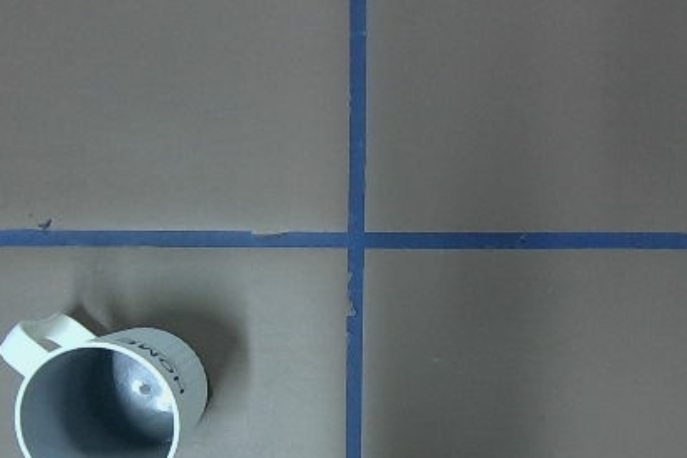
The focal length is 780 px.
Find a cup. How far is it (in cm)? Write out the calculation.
Position in the image: (107, 405)
Edge pixels: (15, 421), (206, 385)
Apparent size = sqrt((206 - 15)**2 + (421 - 385)**2) = 194 px
Real size ~ 11.2 cm
Distance = focal length * real size / apparent size = 780 * 11.2 / 194 = 45.0 cm
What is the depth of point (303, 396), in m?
0.487
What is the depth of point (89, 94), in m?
0.463
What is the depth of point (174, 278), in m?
0.477
